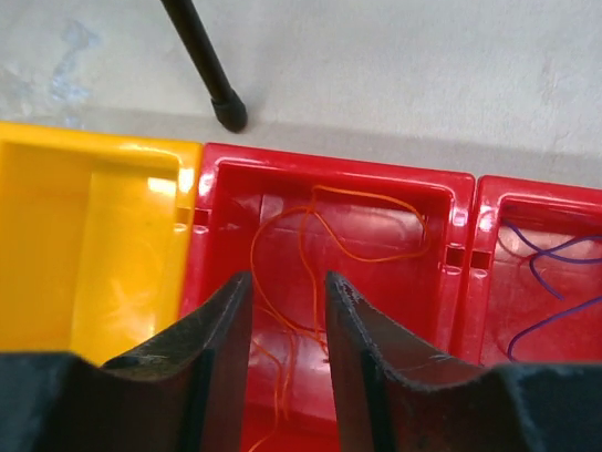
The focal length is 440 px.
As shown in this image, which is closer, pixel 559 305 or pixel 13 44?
pixel 559 305

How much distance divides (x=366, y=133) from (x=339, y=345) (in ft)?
0.590

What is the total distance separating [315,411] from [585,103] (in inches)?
9.28

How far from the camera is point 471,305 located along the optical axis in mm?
177

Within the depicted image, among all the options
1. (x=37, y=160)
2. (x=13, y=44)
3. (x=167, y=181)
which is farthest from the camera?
(x=13, y=44)

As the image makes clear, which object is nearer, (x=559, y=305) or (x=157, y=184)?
(x=559, y=305)

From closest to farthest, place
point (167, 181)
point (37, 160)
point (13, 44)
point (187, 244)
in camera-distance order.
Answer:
point (187, 244) < point (37, 160) < point (167, 181) < point (13, 44)

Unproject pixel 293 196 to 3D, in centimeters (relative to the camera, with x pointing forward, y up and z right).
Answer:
(26.5, 1.8, -0.4)

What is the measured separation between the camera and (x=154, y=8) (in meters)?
0.290

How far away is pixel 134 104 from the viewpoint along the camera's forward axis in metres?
0.291

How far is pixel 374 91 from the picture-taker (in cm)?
26.4

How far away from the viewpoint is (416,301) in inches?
9.03

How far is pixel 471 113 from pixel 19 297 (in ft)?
0.925

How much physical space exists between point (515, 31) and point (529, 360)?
18.7 cm

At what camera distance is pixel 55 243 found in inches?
10.45

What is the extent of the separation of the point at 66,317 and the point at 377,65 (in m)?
0.258

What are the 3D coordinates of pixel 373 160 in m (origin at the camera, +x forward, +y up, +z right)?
(0.264, 0.040, 0.044)

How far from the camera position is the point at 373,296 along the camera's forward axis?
256mm

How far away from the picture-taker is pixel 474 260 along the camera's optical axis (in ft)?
0.582

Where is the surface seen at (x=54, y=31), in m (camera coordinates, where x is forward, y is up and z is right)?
(0.303, 0.138, -0.175)

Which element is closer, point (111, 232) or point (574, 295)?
point (574, 295)

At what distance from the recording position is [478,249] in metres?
0.177

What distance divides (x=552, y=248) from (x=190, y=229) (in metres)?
0.194
